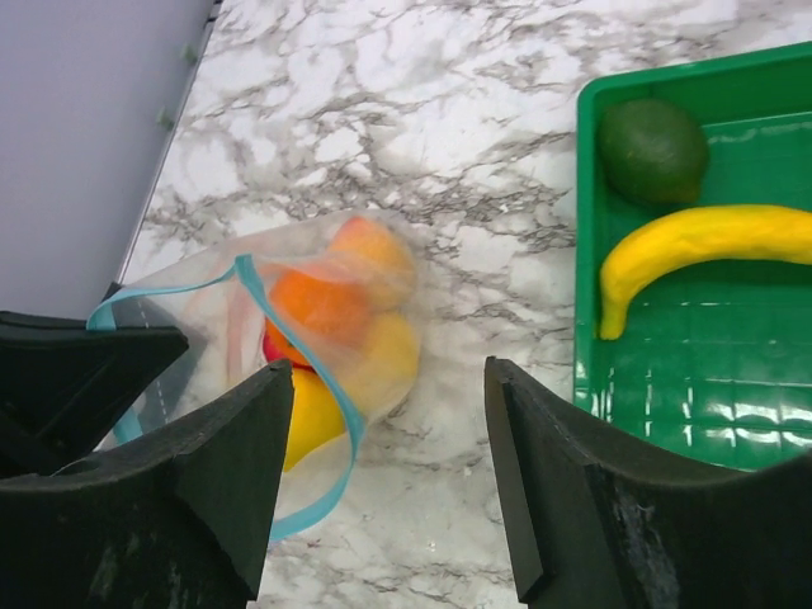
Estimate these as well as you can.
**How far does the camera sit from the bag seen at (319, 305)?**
32.9cm or so.

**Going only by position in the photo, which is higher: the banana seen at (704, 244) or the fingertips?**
The banana seen at (704, 244) is higher in the photo.

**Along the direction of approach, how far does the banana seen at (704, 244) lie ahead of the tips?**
Roughly 14.0cm.

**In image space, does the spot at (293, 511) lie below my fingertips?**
Yes.

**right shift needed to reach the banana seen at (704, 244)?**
yes

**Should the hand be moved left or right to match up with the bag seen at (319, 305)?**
Going by the photo, left.

